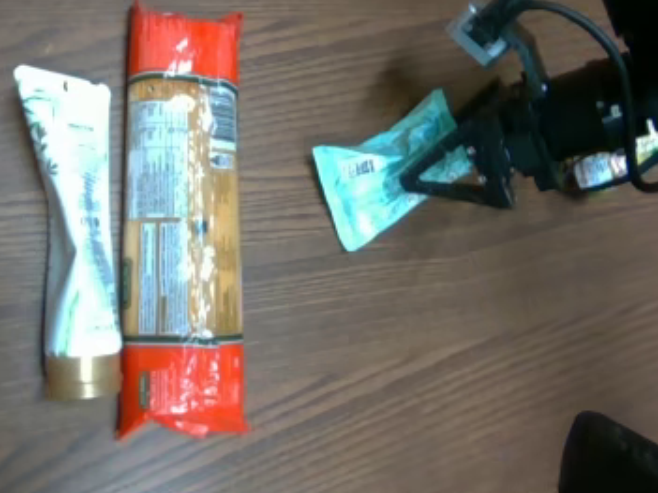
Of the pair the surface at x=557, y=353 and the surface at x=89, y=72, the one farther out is the surface at x=557, y=353.
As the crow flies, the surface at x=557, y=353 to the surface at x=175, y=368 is 35.3cm.
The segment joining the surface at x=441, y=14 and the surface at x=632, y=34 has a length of 18.7cm.
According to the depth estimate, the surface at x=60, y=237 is 37.5cm from the camera.
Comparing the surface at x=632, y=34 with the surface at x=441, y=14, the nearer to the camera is the surface at x=632, y=34.
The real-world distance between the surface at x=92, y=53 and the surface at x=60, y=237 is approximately 14.2cm.
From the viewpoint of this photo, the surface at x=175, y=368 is 38.9cm away.
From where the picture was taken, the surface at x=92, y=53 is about 41.8cm away.
